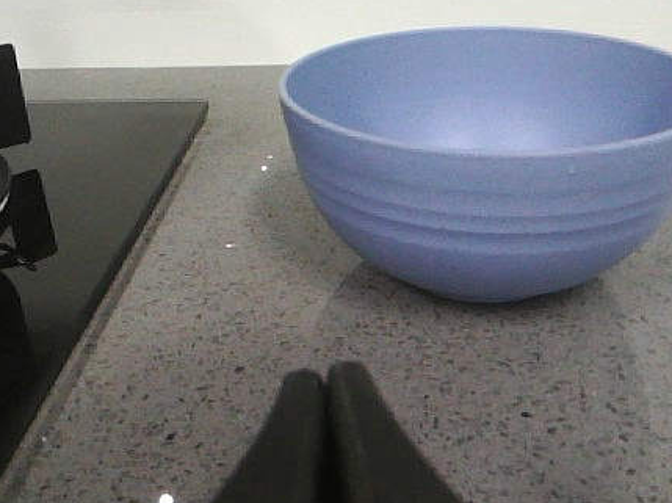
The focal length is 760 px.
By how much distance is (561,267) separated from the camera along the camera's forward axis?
9.18 inches

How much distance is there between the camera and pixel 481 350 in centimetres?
25.2

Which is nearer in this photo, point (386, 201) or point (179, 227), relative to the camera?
point (386, 201)

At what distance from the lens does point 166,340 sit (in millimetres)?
262

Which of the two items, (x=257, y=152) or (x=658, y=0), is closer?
(x=257, y=152)

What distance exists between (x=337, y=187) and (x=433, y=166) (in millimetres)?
41

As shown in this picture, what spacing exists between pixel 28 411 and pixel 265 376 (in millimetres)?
70

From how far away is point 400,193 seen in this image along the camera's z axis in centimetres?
22.4

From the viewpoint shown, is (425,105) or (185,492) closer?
(185,492)

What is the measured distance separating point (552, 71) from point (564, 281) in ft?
0.40

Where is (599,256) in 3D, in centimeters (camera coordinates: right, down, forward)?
(8.0, 0.1, 23.4)

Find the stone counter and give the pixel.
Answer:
(574, 403)

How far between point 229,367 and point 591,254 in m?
0.12

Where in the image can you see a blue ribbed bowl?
[505,155]

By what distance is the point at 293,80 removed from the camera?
0.927 feet

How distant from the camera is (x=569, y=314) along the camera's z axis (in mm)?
270

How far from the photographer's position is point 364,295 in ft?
0.93

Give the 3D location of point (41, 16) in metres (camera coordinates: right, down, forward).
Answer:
(-0.215, -0.171, 0.554)

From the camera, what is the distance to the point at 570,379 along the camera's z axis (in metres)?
0.24
